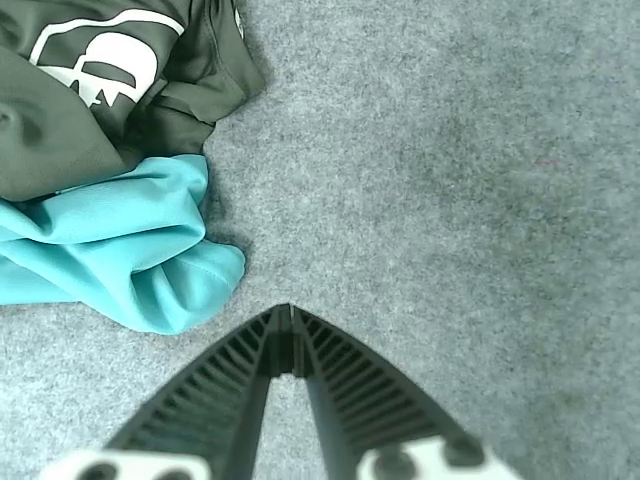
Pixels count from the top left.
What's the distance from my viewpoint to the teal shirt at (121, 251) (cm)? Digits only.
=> 23.2
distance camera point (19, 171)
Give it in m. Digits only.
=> 0.225
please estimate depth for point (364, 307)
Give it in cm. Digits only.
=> 27.1
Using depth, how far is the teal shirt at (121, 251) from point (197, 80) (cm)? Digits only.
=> 10.9
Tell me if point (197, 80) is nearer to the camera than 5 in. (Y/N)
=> N
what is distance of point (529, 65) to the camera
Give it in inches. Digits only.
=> 10.4
